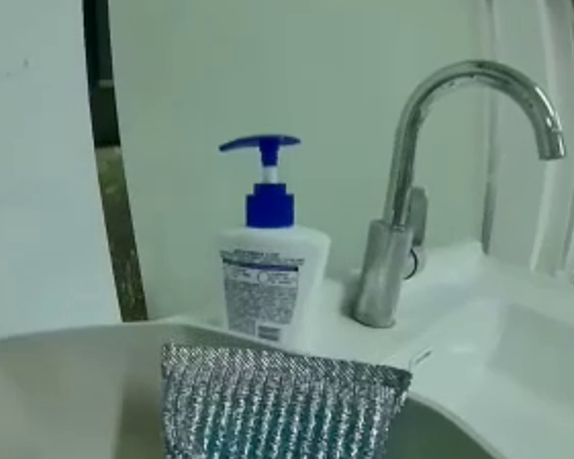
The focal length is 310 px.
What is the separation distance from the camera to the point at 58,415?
115mm

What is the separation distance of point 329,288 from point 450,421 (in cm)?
25.7

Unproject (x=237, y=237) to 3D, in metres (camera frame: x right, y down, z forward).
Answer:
(-0.030, 0.004, 0.197)

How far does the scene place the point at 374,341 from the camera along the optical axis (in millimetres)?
315

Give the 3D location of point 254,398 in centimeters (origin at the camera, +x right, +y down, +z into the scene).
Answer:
(-0.9, 5.7, 9.4)

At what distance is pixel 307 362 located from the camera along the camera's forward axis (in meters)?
0.103

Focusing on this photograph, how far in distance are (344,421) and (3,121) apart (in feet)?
0.799

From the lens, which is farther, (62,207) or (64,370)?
(62,207)

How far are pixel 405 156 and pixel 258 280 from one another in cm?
20.5

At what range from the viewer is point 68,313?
0.580 feet

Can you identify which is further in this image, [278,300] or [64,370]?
[278,300]

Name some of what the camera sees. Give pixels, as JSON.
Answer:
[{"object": "likely soft silver mesh scrubber", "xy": [284, 423]}]

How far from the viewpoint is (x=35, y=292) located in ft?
0.530

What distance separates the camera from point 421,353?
0.314m

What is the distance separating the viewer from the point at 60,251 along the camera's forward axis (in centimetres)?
17.4

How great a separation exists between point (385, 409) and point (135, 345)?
4.88 inches

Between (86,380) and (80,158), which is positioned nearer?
(86,380)

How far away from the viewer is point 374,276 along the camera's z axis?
1.101ft
